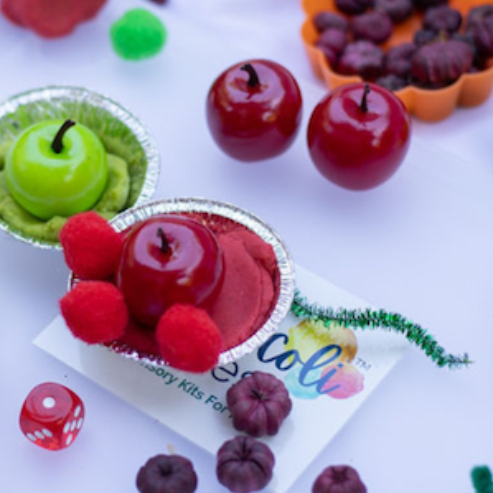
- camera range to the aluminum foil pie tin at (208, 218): 47.9 cm.
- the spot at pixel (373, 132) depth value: 47.8 cm.
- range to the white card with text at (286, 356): 45.9 cm.
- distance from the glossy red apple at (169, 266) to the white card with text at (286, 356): 5.0 cm.
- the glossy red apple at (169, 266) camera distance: 43.8 cm.
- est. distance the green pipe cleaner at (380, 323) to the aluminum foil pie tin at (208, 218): 6.3 cm.
